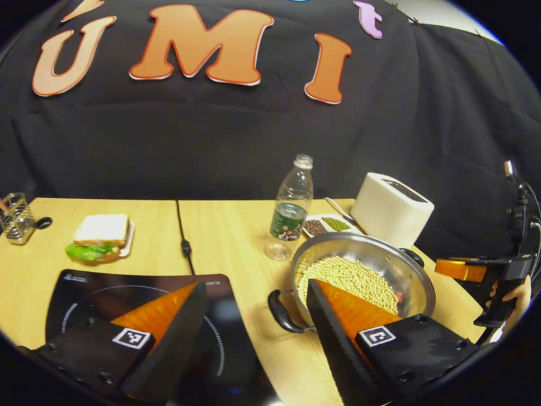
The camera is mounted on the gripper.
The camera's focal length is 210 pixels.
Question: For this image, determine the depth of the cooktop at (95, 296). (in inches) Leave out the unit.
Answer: 7.1

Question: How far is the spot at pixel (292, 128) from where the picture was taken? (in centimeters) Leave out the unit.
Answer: 59.7

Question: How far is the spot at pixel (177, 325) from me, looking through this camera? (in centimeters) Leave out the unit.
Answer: 8.2

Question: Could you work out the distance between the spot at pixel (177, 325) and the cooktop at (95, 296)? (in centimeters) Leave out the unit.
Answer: 22.8

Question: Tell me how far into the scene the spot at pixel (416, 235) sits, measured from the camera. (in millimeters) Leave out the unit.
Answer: 438

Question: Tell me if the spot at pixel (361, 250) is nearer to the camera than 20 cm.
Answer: no

